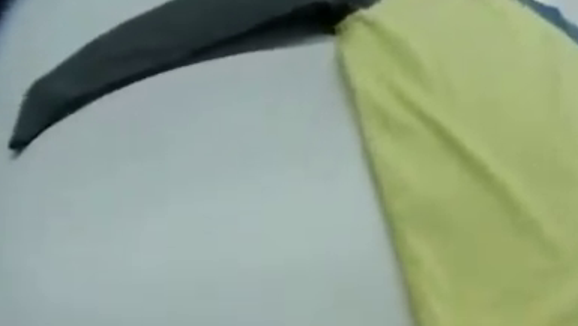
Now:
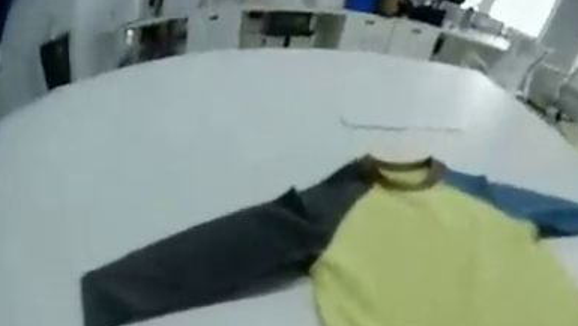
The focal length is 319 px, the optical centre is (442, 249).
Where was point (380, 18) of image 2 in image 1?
out of view
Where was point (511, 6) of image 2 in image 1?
out of view
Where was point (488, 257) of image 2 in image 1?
[570, 78]
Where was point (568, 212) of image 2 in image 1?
out of view
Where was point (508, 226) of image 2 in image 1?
out of view
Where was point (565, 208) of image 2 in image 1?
out of view
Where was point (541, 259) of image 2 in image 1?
out of view
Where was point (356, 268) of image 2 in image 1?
[408, 35]
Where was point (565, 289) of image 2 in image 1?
out of view
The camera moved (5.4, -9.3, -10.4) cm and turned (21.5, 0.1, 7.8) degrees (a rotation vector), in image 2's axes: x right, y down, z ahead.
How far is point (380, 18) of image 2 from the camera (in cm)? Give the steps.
In image 1: out of view, so can't triangulate
Depth by eye ≈ 190.9 cm
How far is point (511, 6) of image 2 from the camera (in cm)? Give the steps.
In image 1: out of view, so can't triangulate
Depth by eye ≈ 504.5 cm
